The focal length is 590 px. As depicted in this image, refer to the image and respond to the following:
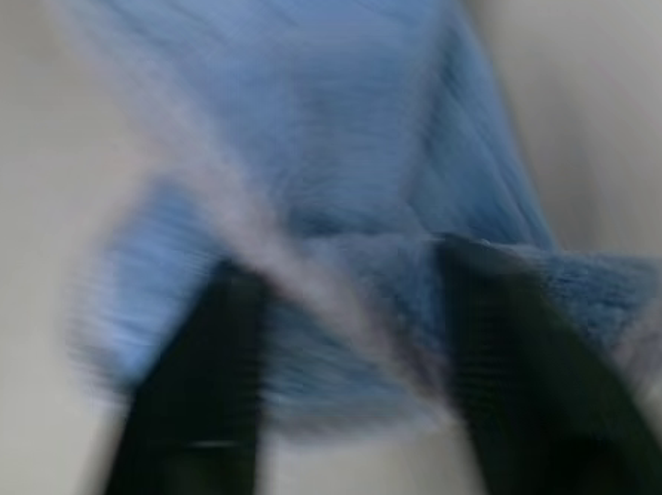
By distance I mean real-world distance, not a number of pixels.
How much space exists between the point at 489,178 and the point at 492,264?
5.7 cm

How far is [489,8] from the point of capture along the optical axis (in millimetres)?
161

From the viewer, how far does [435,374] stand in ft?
0.295

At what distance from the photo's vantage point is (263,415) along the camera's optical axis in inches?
2.90

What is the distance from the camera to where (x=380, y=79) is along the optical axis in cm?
12.7

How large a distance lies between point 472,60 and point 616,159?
0.159ft

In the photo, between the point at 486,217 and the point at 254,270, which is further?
the point at 486,217

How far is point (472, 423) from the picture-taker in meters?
0.082

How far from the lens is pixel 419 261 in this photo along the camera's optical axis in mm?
90

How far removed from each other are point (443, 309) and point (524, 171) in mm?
74

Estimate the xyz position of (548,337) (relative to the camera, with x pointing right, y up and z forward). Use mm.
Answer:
(25, -10, 69)

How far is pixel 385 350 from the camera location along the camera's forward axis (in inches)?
3.49

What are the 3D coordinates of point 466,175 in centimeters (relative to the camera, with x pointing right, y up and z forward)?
(3.0, 1.6, 13.3)

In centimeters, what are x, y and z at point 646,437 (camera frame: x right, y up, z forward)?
(3.2, -1.9, 6.3)

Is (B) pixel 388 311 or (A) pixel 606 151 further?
(A) pixel 606 151

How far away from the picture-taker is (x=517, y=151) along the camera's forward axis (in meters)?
0.149

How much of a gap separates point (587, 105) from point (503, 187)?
4.4 cm

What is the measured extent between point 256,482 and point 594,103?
136 mm

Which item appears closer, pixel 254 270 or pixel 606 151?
pixel 254 270

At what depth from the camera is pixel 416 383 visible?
9.2cm
